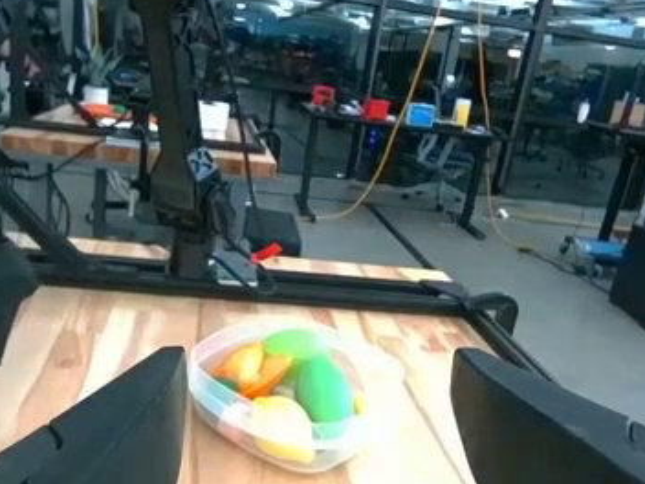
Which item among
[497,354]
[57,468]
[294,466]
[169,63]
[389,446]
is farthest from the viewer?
[497,354]

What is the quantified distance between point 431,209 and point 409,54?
4.201ft

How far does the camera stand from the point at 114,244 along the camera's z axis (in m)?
0.830

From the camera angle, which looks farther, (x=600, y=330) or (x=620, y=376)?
(x=600, y=330)

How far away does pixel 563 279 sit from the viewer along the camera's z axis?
12.660 feet

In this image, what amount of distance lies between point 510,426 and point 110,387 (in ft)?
0.192

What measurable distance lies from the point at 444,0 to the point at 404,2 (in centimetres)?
28.9

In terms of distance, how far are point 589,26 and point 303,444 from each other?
5.026 m

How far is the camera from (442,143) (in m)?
4.627

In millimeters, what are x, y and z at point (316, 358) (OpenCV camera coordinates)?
(-6, 101, 513)

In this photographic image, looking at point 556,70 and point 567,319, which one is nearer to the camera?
point 567,319

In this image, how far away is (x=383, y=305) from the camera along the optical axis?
780 mm

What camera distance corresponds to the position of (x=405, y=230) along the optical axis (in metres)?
4.384

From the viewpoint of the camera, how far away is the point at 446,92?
4.617 metres

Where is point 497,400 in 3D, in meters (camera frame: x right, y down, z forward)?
(0.026, 0.024, 0.091)

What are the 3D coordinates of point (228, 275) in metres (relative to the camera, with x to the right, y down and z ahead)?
(-0.119, 0.043, 0.738)

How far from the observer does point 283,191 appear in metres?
4.705

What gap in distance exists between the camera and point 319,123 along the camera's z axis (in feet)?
14.735

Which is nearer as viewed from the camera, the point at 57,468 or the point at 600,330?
the point at 57,468

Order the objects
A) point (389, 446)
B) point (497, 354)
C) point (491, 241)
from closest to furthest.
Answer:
1. point (389, 446)
2. point (497, 354)
3. point (491, 241)

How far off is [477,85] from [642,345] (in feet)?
7.911

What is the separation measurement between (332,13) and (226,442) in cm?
439.3

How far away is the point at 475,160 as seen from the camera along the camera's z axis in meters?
4.508
